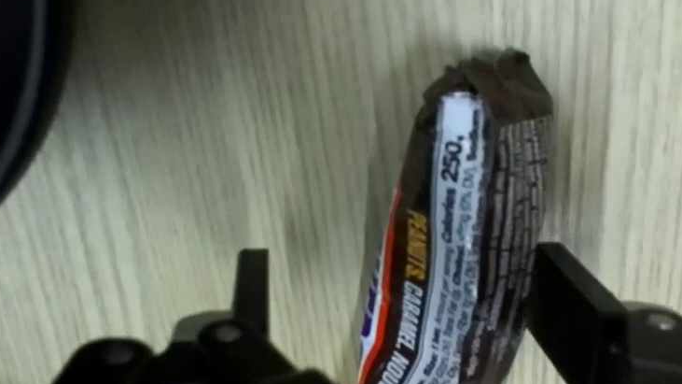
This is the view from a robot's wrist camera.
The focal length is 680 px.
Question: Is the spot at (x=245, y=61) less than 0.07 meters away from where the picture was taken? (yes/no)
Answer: no

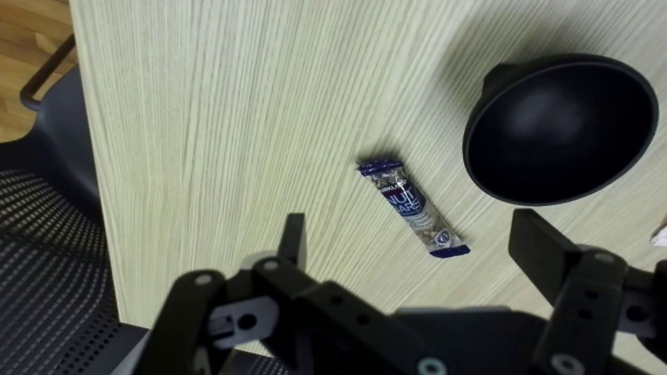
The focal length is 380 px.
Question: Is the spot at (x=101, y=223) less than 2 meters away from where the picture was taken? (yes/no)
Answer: yes

